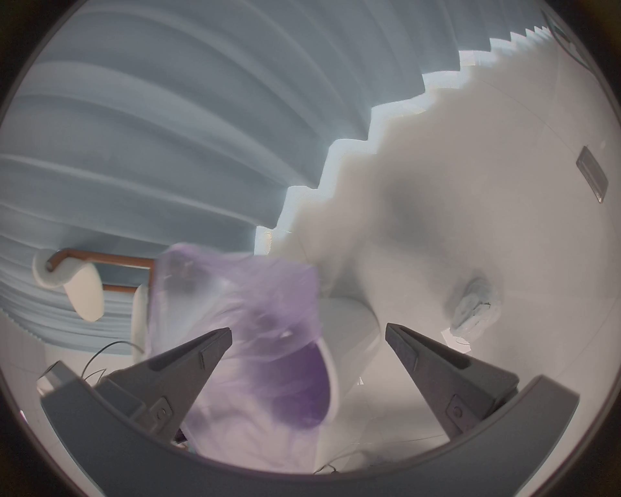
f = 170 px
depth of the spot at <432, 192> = 289 millimetres
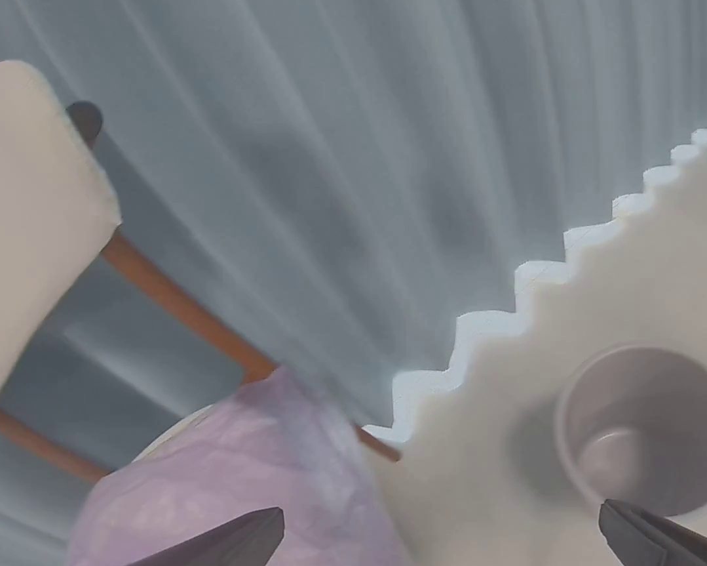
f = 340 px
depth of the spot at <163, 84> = 341 millimetres
